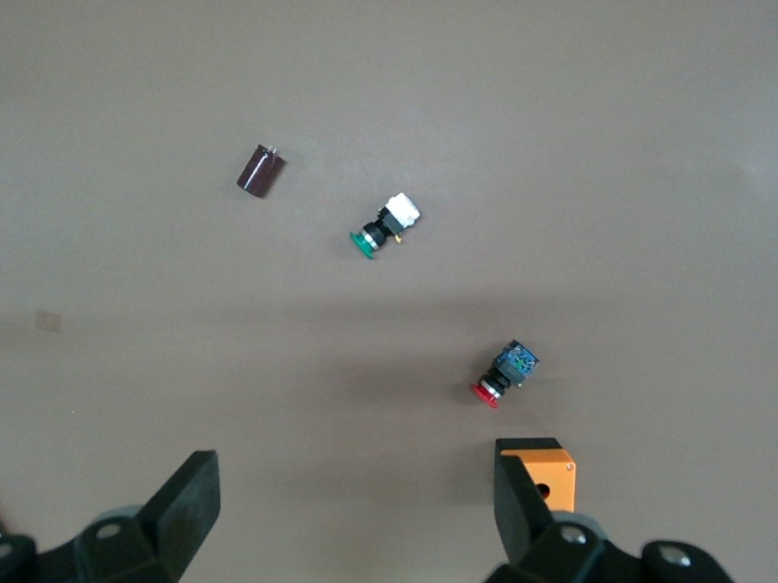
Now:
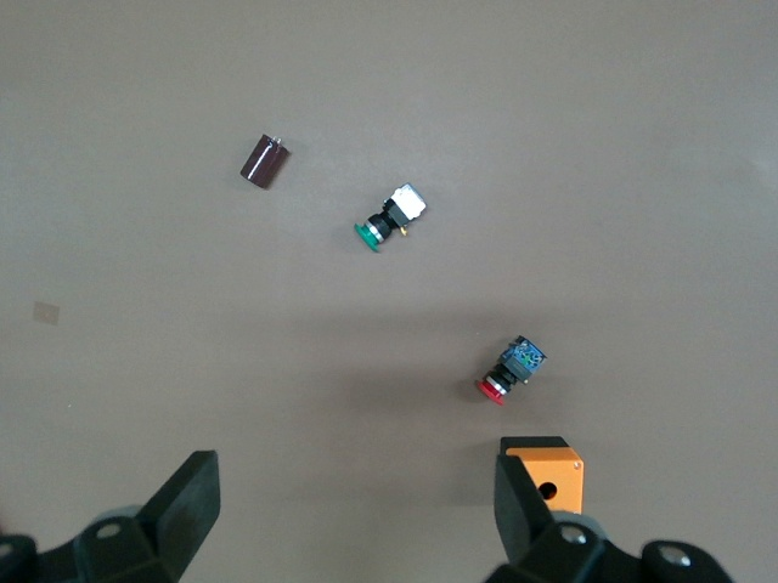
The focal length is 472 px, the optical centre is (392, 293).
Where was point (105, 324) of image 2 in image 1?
[106, 332]
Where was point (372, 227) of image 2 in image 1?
[367, 235]
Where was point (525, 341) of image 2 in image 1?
[519, 346]
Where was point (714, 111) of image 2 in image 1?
[704, 117]
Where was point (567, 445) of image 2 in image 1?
[560, 446]
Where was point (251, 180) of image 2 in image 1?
[247, 190]
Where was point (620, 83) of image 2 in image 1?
[611, 90]
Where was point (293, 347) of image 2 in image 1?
[291, 353]
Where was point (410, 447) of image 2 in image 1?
[406, 449]
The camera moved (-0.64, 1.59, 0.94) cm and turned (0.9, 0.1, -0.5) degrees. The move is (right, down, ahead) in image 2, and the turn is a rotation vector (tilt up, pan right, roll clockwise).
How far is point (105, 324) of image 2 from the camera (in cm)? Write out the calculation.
Same point in image 1: (106, 332)
Lens distortion: small
With the camera's turn undone = (106, 332) rotated by (-0.9, -0.1, 0.5) degrees = (104, 337)
Parallax in y = 337 − 324 = 13 px
Pixels from centre = 337 − 293 = 44 px
Depth = (focal length × move down − pixels from centre × move ahead) / parallax = (472 × 1.59 − 44 × 0.94) / 13 = (750.48 − 41.36) / 13 = 709.12 / 13 = 54.5 cm
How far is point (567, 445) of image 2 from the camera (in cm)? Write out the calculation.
Same point in image 1: (560, 446)
Lens distortion: small
With the camera's turn undone = (560, 446) rotated by (-0.9, -0.1, 0.5) degrees = (559, 456)
Parallax in y = 456 − 445 = 11 px
Pixels from centre = 456 − 293 = 163 px
Depth = (focal length × move down − pixels from centre × move ahead) / parallax = (472 × 1.59 − 163 × 0.94) / 11 = (750.48 − 153.22) / 11 = 597.26 / 11 = 54.3 cm
